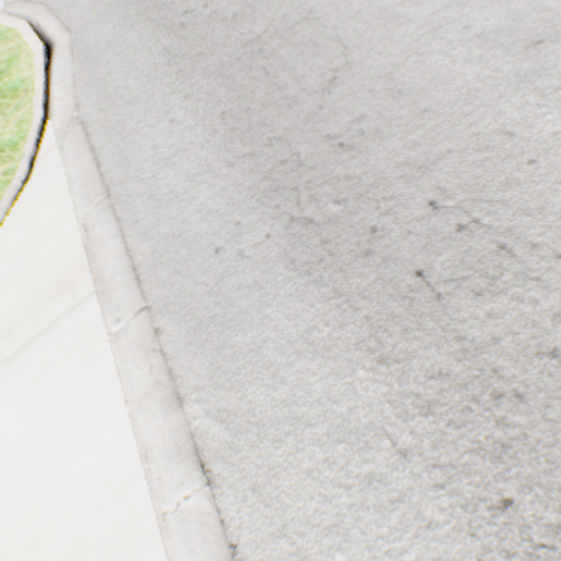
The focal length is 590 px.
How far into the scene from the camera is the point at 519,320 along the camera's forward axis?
305 centimetres

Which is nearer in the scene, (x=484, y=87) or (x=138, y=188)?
(x=484, y=87)

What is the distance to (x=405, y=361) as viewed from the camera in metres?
3.21

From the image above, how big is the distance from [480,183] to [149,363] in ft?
7.75

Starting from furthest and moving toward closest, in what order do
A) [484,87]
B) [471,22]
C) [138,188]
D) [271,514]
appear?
[138,188] → [471,22] → [484,87] → [271,514]

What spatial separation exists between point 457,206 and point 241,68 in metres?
2.43

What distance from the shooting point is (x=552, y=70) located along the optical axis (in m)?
3.55

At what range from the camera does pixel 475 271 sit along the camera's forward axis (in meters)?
3.25

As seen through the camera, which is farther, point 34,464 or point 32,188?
point 32,188

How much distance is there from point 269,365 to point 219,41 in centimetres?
325

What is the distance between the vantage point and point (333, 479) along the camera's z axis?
10.3ft

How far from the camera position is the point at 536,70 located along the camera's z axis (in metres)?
3.60

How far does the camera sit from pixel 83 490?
148 inches

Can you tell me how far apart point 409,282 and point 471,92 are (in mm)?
1339

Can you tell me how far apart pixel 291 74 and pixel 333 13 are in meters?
0.65

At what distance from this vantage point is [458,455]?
9.60ft

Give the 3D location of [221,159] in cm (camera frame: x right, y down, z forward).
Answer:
(-48, -97, 453)

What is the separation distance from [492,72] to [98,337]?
3.23 meters

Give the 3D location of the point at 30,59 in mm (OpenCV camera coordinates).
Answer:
(-3126, -2761, 6804)

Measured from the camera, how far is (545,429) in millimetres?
2815

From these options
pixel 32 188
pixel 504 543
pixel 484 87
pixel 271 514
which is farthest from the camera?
pixel 32 188

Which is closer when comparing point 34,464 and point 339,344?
point 339,344

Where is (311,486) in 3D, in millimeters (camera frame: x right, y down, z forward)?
(139, 1020, 3161)
